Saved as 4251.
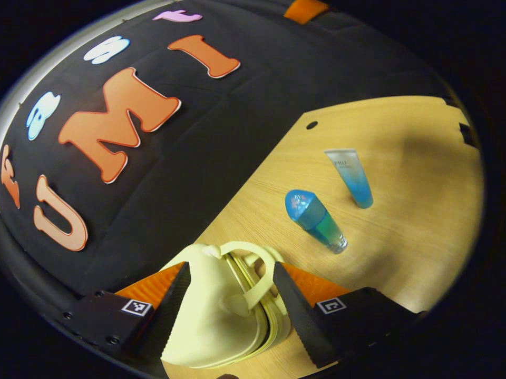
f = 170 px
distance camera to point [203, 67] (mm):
465
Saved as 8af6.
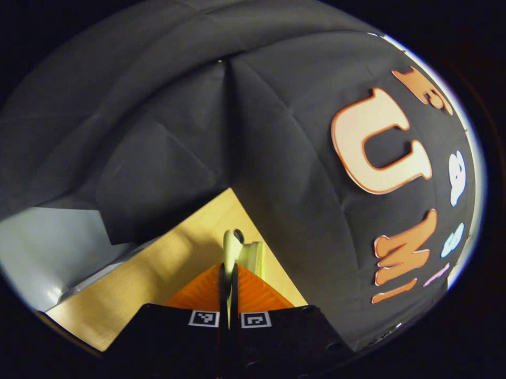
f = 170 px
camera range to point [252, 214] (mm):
646
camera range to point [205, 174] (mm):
623
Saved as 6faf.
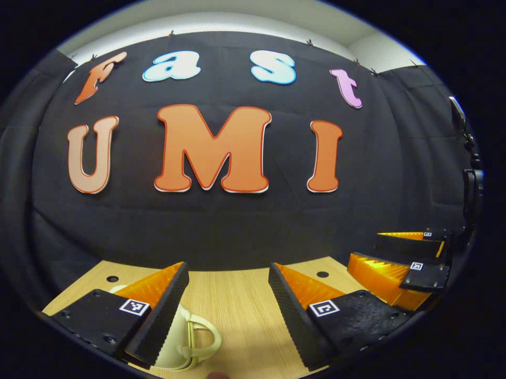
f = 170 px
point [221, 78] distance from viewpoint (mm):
492
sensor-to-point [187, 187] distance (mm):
530
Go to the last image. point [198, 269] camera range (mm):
613
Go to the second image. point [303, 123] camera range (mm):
461
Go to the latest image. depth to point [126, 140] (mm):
446
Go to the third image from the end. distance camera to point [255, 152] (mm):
703
